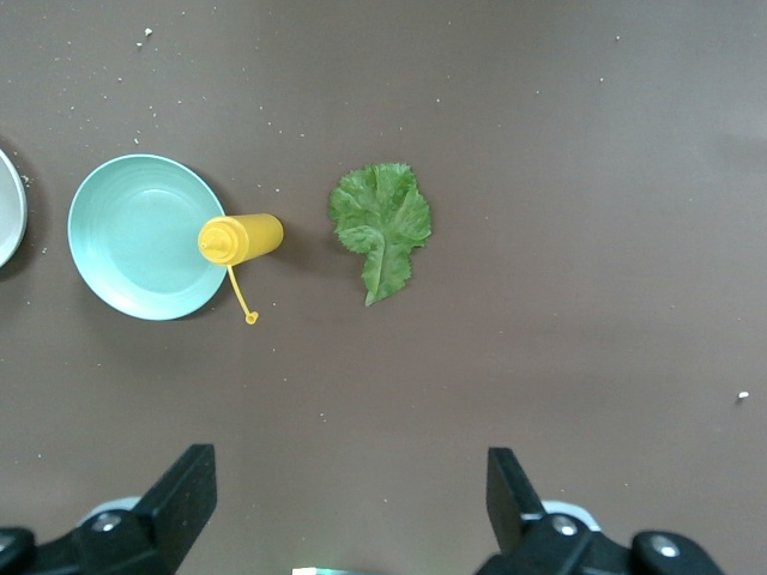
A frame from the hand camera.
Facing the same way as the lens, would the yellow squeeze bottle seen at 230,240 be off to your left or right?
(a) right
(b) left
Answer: (b)
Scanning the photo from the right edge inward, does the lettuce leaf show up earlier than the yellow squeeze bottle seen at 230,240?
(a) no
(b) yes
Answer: (b)
